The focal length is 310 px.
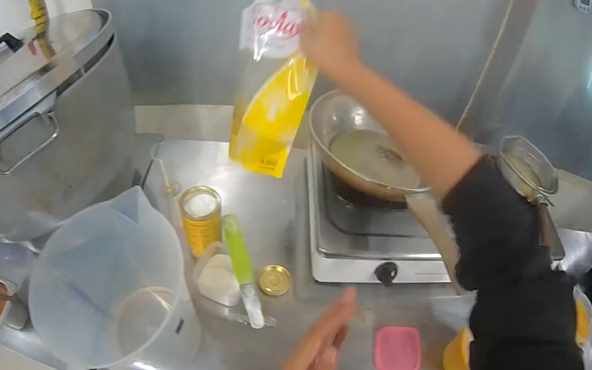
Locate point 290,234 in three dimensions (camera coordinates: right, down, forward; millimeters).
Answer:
(-14, 125, 778)

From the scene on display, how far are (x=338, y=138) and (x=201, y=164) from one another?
46.6 centimetres

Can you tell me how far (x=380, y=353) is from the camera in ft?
1.68

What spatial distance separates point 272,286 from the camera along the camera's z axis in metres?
0.58

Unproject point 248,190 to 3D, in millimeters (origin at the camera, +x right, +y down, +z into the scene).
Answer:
(-139, 17, 912)

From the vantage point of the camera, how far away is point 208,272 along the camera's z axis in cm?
51.0

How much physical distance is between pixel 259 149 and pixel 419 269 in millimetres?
406

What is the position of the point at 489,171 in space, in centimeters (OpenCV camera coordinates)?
(14.9, -1.5, 20.4)

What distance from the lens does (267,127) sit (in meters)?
0.41

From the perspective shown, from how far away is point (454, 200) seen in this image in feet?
0.78

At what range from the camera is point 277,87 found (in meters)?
0.40

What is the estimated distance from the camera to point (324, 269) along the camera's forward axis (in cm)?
55.1

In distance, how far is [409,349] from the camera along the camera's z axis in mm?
516

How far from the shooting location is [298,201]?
2.657 ft
